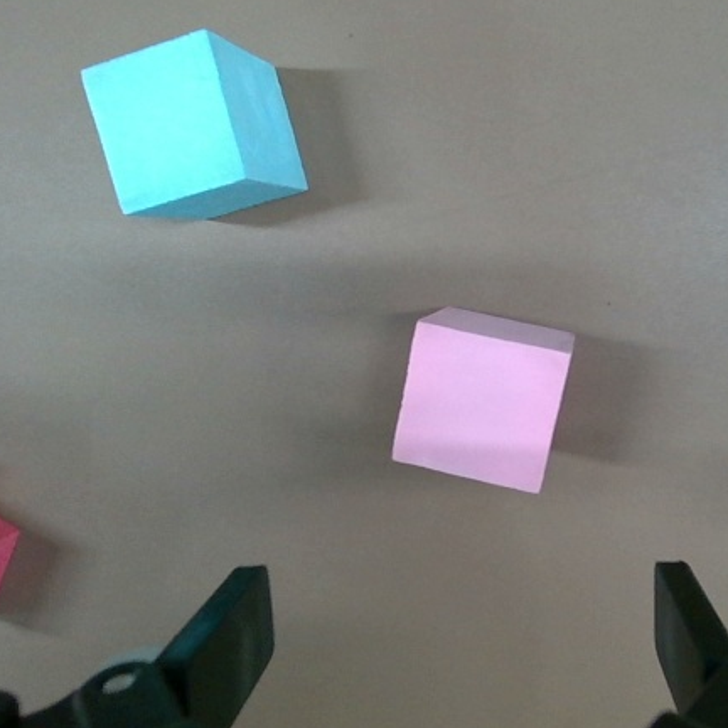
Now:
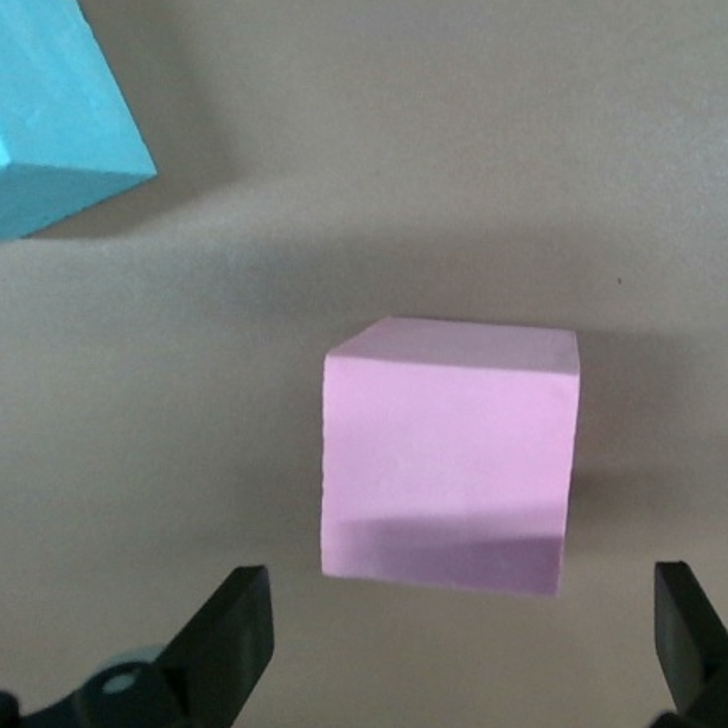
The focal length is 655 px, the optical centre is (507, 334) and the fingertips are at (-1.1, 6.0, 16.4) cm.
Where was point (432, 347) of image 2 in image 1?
[480, 327]
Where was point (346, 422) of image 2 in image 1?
[422, 364]
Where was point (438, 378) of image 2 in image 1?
[484, 344]
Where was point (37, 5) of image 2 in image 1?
[259, 76]
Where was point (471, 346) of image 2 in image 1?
[505, 330]
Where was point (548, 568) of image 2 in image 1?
[535, 473]
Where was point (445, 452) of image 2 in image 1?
[480, 391]
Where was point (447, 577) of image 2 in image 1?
[467, 470]
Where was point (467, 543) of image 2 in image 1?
[484, 451]
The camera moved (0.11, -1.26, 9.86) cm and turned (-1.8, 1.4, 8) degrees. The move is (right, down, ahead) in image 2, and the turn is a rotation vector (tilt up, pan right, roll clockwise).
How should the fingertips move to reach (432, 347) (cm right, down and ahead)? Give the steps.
Match in image 1: (480, 327)
Lens distortion: small
With the camera's turn undone = (480, 327) rotated by (1.8, -1.4, -8) degrees = (462, 311)
Parallax in y = 311 - 347 = -36 px
Pixels from centre = 311 - 334 = -23 px
Depth = (focal length × move down - pixels from centre × move ahead) / parallax = (655 × (-1.26) - (-23) × 9.86) / (-36) = (-825.3 - (-226.78)) / (-36) = -598.52 / (-36) = 16.6 cm
Right of the camera = (x - centre x) × depth / focal length = (432 - 507) × 16.6 / 655 = -1.9 cm
Down from the camera = (y - centre y) × depth / focal length = (347 - 334) × 16.6 / 655 = 0.3 cm
Offset = (right, down, depth) - fingertips = (-1.9, 0.3, 16.6) - (-1.1, 6.0, 16.4) = (-0.8, -5.7, 0.2) cm
Would closing now pinch that exact spot? no
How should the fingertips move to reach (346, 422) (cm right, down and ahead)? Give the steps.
Match in image 1: (422, 364)
Lens distortion: small
With the camera's turn undone = (422, 364) rotated by (1.8, -1.4, -8) degrees = (409, 356)
Parallax in y = 356 - 422 = -66 px
Pixels from centre = 356 - 334 = 22 px
Depth = (focal length × move down - pixels from centre × move ahead) / parallax = (655 × (-1.26) - 22 × 9.86) / (-66) = (-825.3 - 216.92) / (-66) = -1042.22 / (-66) = 15.8 cm
Right of the camera = (x - centre x) × depth / focal length = (346 - 507) × 15.8 / 655 = -3.9 cm
Down from the camera = (y - centre y) × depth / focal length = (422 - 334) × 15.8 / 655 = 2.1 cm
Offset = (right, down, depth) - fingertips = (-3.9, 2.1, 15.8) - (-1.1, 6.0, 16.4) = (-2.8, -3.9, -0.6) cm
Would closing now pinch that exact spot? no
